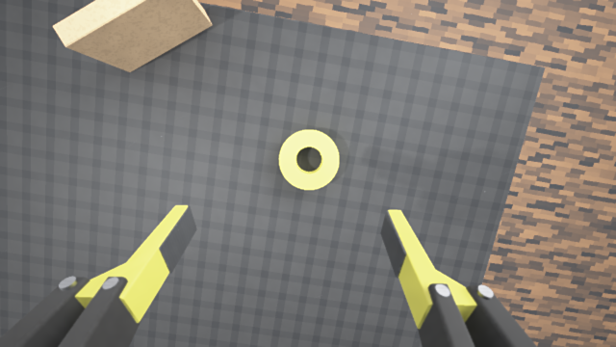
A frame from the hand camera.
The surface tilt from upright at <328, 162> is 90 degrees.
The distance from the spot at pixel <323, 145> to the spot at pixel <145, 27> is 20.8 cm.
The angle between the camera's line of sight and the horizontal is 82 degrees.
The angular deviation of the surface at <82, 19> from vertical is 90 degrees.
